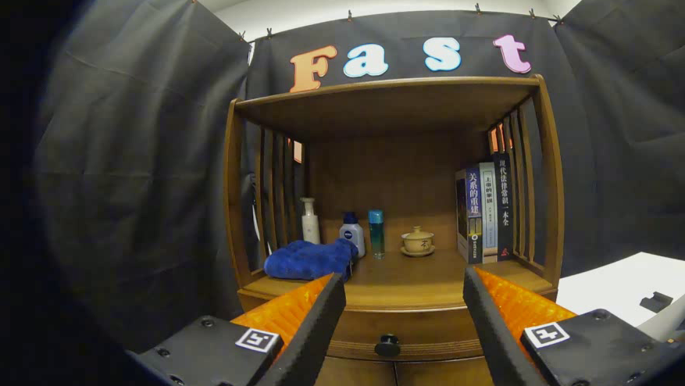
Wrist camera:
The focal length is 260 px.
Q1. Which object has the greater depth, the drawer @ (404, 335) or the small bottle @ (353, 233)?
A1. the small bottle

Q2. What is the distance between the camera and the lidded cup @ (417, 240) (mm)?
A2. 612 mm

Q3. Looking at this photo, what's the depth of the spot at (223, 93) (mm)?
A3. 1278 mm

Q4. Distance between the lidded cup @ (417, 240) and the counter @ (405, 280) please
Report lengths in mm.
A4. 171 mm

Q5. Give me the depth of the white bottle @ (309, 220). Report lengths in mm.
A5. 693 mm

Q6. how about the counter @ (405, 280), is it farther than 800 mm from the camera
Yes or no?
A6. no

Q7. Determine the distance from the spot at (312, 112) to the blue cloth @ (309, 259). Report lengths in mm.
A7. 330 mm

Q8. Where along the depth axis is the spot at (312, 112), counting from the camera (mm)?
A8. 492 mm

